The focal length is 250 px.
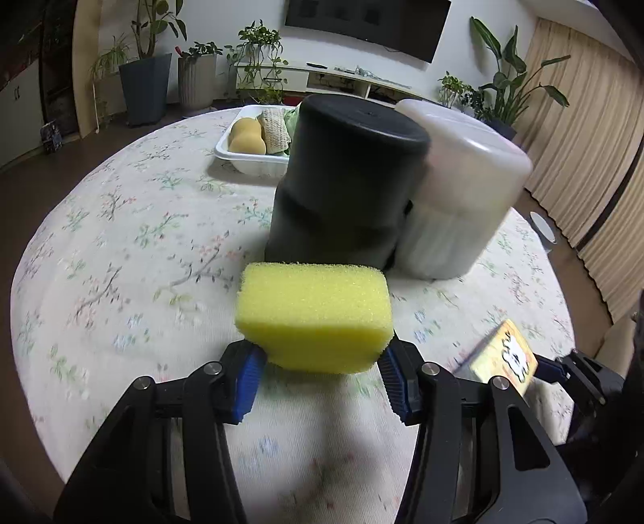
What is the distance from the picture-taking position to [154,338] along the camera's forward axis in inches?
4.73

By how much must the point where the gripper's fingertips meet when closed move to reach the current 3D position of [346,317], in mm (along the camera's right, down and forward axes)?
(9, -14, -47)

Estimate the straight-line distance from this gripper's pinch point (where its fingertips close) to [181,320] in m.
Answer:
0.09

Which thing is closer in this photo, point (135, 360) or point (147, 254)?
point (135, 360)

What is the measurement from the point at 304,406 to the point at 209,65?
1.88m

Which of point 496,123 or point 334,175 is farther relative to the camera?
point 496,123

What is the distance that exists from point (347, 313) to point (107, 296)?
16.4 cm

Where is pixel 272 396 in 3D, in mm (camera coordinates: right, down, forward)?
(-26, 75, 118)

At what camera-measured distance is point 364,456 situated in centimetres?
10.2

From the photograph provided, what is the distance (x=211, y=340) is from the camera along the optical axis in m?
0.13

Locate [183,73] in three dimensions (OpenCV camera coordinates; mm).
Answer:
(-915, -1239, 1137)

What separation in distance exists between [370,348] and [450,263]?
129mm

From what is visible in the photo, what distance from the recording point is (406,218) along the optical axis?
0.17 m

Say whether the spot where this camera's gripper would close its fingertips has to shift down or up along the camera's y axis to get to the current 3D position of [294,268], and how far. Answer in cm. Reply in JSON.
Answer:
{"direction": "up", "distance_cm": 3.1}

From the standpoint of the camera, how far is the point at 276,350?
99 millimetres

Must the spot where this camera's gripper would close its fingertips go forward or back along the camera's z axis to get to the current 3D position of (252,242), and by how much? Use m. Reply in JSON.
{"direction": "forward", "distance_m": 0.055}

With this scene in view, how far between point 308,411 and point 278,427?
0.060 feet

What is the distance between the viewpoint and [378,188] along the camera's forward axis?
0.11 m

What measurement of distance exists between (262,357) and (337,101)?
125 mm

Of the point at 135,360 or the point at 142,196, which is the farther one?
the point at 142,196

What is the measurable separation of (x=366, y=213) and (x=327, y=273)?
1.60 inches

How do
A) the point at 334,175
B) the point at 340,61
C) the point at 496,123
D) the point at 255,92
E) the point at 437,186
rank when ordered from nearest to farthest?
the point at 334,175 < the point at 437,186 < the point at 255,92 < the point at 340,61 < the point at 496,123

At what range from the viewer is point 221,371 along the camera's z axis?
73 mm

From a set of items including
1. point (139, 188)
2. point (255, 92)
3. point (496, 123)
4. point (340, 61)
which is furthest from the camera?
point (496, 123)

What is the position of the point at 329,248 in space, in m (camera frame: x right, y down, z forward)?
(0.005, -0.005, 0.128)

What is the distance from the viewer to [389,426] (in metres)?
0.12

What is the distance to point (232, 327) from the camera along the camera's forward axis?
0.14 meters
